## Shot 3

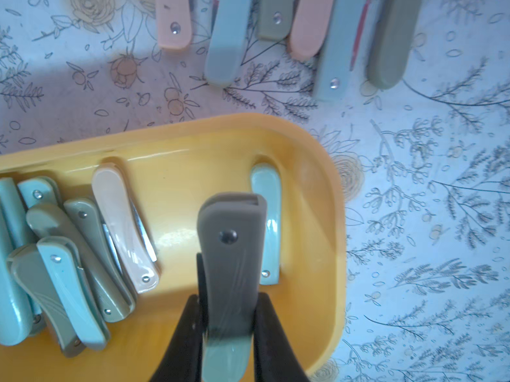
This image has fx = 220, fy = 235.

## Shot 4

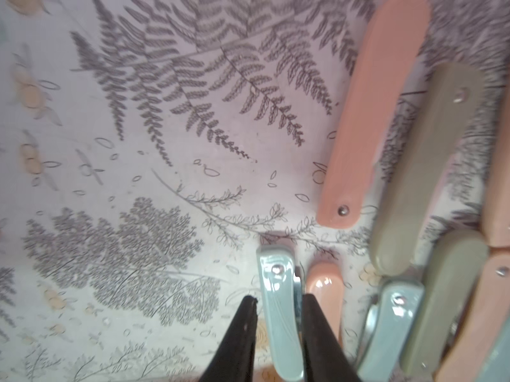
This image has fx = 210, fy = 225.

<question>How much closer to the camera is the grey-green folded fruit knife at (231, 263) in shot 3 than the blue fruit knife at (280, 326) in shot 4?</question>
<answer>50 mm</answer>
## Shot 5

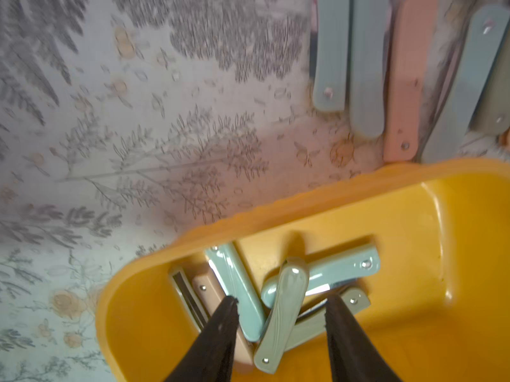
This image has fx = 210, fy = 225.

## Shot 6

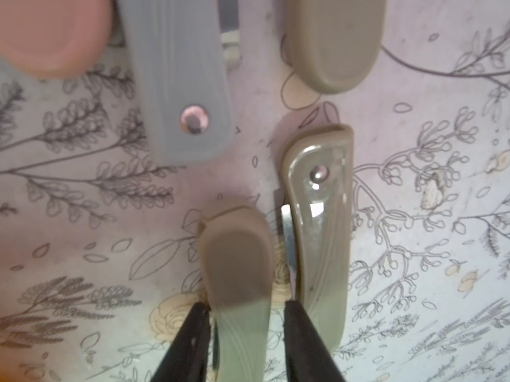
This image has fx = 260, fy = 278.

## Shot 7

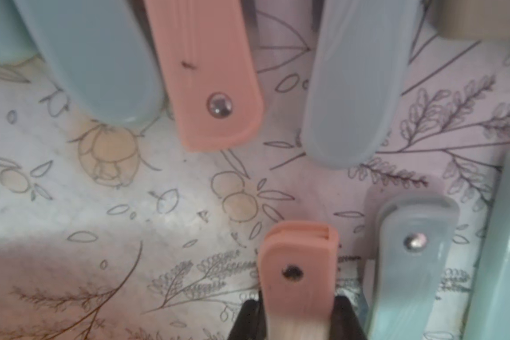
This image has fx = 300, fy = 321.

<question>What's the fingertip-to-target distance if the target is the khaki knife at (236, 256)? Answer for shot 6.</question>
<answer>~33 mm</answer>
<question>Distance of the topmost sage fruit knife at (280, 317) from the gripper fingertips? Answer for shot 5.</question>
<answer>~86 mm</answer>
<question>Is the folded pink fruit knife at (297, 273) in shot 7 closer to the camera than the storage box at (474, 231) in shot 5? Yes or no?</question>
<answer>yes</answer>
